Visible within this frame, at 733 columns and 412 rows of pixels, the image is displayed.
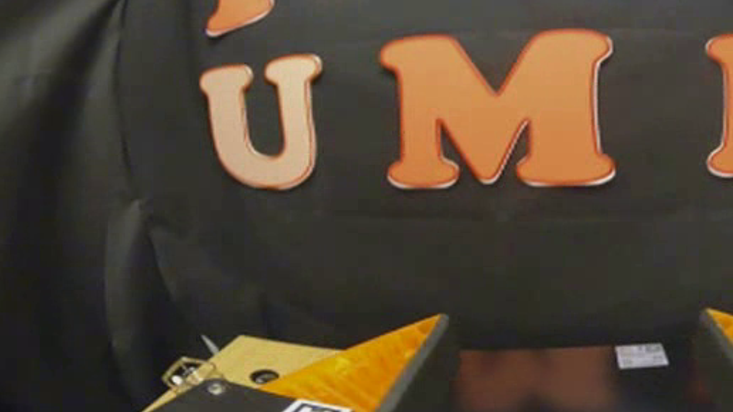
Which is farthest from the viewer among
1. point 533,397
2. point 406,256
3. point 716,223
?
point 406,256

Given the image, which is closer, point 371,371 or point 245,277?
point 371,371

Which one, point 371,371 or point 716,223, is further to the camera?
point 716,223

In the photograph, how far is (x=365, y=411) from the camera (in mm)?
104

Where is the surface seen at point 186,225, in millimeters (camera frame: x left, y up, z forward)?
(444, -60, 1060)

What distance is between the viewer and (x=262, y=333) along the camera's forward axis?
1.054 metres

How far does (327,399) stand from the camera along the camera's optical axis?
0.110 meters

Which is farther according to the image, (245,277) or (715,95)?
(245,277)

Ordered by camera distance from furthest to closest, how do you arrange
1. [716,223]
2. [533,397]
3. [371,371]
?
[716,223]
[533,397]
[371,371]

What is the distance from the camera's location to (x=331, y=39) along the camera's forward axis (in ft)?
2.657

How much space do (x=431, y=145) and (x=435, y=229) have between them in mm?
167

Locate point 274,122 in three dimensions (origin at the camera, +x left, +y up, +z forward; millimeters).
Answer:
(189, 174, 896)

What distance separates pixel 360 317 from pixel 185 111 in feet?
2.057

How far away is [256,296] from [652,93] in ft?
3.053

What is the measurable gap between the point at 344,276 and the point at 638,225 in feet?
1.835

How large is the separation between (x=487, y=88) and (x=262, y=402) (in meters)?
0.708

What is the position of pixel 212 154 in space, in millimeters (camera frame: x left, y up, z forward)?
(349, 113, 982)

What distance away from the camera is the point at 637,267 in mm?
690

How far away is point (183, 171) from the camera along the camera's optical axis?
1.028m

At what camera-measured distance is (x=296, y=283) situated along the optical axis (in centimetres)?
96.9

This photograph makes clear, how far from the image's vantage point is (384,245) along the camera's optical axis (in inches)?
33.88

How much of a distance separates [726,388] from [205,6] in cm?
110.6

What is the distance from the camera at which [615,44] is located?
62.0 centimetres
